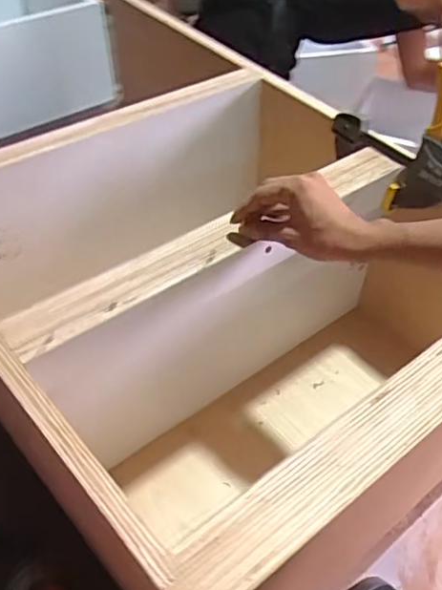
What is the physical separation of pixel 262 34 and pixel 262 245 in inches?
33.17

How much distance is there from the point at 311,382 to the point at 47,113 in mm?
1228

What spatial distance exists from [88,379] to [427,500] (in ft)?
1.66

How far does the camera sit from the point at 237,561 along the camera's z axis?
37.5cm

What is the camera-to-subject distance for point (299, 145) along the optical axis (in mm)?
880

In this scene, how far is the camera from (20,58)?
4.913ft

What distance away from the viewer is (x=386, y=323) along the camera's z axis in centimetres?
94.2

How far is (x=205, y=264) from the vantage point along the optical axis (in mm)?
602

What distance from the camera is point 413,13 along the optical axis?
4.348 feet

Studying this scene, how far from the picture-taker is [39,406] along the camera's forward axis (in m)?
0.46

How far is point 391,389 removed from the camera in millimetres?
484

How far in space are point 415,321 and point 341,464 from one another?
0.57m

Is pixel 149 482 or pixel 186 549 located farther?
pixel 149 482

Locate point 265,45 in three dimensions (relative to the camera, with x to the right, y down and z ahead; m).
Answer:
(0.107, -0.551, 1.347)

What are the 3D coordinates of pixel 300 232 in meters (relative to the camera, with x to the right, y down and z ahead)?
(0.080, -0.059, 0.563)

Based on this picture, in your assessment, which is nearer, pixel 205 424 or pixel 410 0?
pixel 205 424

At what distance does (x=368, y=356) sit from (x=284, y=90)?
17.53 inches

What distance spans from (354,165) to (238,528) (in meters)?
0.51

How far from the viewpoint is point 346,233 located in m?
0.55

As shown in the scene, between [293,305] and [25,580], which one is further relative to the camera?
[293,305]

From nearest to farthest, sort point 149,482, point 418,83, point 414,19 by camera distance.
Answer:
1. point 149,482
2. point 414,19
3. point 418,83

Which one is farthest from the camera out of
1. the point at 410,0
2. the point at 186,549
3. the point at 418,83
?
the point at 418,83

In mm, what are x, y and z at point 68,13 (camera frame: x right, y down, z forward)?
(-334, -615, 1379)
